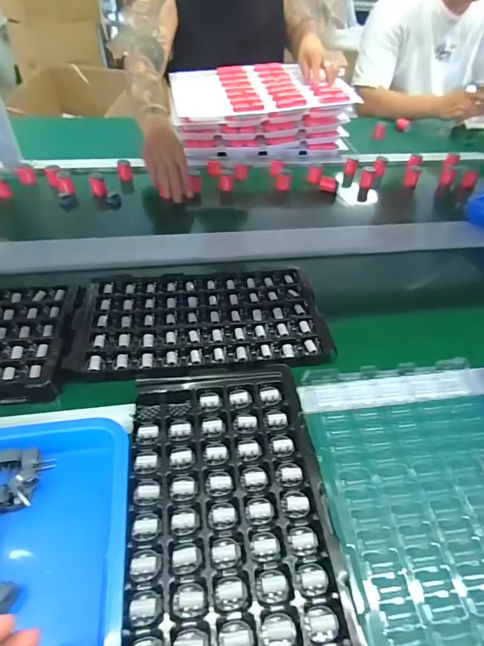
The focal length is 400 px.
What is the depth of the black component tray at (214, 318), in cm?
59.1
